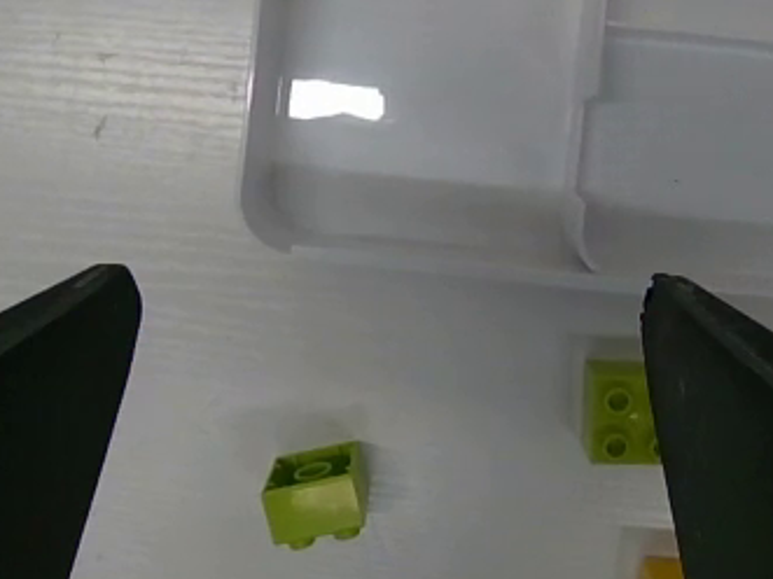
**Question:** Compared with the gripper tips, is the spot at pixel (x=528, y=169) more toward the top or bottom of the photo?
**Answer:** top

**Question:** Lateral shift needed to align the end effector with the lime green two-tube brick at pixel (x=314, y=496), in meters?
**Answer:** left: 0.028

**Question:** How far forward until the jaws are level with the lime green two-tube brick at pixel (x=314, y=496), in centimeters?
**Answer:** 3.2

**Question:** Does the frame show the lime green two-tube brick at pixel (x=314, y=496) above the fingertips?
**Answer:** no

